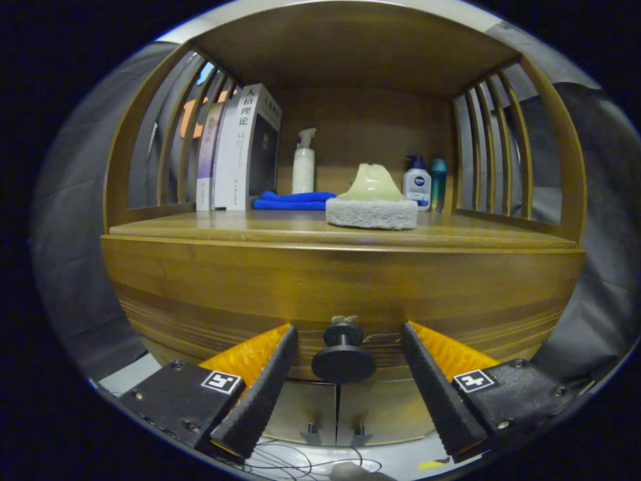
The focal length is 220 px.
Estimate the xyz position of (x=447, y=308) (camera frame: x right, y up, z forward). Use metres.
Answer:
(0.091, -0.058, 0.129)

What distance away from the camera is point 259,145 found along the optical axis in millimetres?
346

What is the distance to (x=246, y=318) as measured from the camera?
14.6 cm

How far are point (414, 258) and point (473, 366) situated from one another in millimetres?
84

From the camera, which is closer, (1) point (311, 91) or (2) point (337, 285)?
(2) point (337, 285)

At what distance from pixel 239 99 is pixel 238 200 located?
0.728 feet

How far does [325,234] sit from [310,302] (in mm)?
52

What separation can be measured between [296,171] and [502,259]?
40.6 centimetres

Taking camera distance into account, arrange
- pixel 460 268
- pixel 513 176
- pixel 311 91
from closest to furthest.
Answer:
1. pixel 460 268
2. pixel 513 176
3. pixel 311 91

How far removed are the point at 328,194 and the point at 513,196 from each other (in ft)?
1.008

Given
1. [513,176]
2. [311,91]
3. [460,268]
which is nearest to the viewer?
[460,268]

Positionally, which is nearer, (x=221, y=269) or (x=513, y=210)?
(x=221, y=269)

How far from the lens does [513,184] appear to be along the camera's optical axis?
225mm

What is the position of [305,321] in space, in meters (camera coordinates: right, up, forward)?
(-0.012, -0.064, 0.141)

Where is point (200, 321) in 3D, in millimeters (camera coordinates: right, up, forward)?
(-107, -78, 153)

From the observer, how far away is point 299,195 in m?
0.338

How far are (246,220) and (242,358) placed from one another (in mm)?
140

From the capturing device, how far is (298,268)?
0.433 feet

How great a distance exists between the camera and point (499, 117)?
0.204 m

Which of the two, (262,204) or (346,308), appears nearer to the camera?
(346,308)

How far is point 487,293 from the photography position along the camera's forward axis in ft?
0.405

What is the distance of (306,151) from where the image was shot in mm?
418

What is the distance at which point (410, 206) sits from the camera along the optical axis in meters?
0.139
